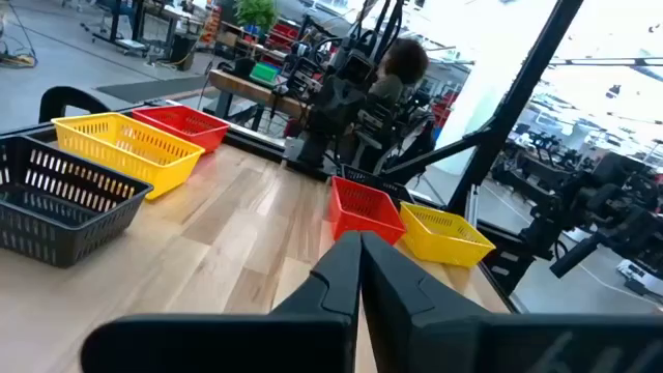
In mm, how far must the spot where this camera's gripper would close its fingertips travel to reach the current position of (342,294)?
46

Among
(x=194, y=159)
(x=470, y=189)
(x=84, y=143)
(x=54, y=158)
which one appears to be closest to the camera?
(x=54, y=158)

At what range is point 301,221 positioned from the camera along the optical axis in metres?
0.540

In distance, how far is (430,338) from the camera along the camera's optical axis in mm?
51

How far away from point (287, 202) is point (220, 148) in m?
0.219

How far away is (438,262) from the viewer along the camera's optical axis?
581mm

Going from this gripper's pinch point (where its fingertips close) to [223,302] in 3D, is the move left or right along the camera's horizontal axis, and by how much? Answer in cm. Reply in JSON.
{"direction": "left", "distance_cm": 11.8}

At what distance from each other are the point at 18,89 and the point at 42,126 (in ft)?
10.193

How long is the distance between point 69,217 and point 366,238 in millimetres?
379

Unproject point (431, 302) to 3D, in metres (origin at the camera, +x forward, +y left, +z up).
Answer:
(0.061, -0.018, -0.021)

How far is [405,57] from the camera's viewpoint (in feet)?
2.095

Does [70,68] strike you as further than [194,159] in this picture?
Yes

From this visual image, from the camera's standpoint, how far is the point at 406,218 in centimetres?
59.7

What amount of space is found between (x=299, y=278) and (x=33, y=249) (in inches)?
10.02

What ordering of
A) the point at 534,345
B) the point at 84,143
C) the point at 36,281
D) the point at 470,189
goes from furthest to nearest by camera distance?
1. the point at 470,189
2. the point at 84,143
3. the point at 36,281
4. the point at 534,345

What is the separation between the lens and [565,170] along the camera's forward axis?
31.90 inches

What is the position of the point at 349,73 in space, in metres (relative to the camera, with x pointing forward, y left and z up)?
(0.671, -0.032, 0.232)

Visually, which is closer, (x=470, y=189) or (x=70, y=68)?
(x=470, y=189)

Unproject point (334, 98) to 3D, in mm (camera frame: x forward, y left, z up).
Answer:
(692, -1, 186)

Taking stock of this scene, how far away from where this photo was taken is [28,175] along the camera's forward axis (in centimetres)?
35.8

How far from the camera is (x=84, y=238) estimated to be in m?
0.290

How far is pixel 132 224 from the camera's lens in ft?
1.238

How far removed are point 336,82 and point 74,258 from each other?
20.74 inches

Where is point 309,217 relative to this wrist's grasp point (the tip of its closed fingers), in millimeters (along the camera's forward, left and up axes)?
(451, 51, -27)

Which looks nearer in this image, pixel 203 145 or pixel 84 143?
pixel 84 143

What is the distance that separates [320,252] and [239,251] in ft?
0.386

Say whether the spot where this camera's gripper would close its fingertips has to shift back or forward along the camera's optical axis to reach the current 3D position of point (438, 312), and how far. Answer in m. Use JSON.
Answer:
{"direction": "back", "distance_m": 0.052}
